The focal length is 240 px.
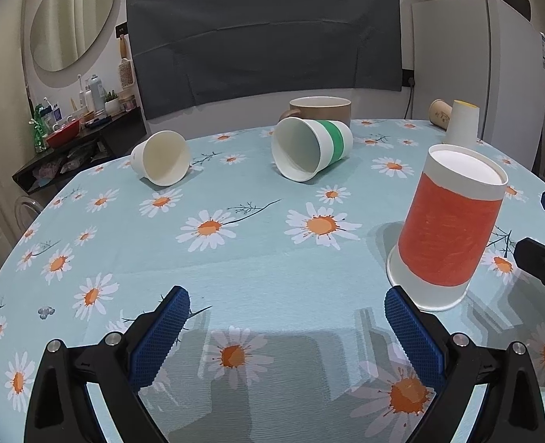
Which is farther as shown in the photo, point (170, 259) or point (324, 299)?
point (170, 259)

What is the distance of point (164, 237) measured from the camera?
221mm

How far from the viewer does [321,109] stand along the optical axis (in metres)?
0.312

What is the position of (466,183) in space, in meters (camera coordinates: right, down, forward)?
(0.093, -0.018, 0.089)

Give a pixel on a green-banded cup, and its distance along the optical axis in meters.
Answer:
[310,147], 0.290 meters

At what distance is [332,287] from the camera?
0.518ft

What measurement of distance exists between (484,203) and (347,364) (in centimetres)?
11.3

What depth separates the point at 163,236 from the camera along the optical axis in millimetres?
222

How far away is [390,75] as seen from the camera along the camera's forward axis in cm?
85.1

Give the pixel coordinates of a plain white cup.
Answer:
(161, 156)

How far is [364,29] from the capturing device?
72.4cm

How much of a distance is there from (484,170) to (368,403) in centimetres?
14.2

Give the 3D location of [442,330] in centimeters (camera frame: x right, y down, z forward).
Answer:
(6.0, 4.0, 6.5)

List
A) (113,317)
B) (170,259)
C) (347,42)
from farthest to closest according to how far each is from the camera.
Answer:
(347,42)
(170,259)
(113,317)

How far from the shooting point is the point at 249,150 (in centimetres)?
37.7

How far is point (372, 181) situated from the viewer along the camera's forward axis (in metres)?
0.263

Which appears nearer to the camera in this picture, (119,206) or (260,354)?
(260,354)

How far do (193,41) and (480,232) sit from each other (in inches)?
40.81

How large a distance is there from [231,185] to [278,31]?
81.8 centimetres
